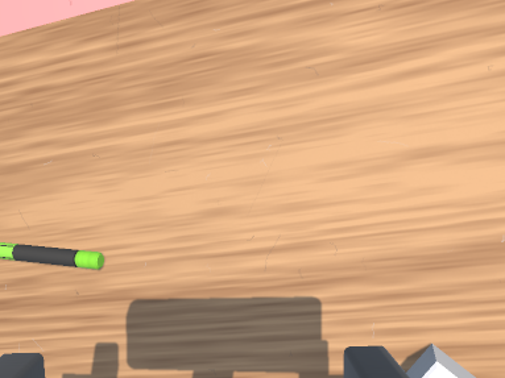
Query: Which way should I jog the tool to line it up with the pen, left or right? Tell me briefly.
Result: Left, as far as I can tell.
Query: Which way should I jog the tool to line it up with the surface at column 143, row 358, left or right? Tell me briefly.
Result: Left, as far as I can tell.
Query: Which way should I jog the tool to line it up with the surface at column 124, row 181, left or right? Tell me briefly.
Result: Left, as far as I can tell.
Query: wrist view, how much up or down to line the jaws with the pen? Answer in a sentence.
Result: The pen is 1.1 centimetres up.
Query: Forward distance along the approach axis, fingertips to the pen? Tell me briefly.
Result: Looks like 11.0 centimetres.
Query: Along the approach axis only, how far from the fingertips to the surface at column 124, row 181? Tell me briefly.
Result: 10.5 centimetres more.
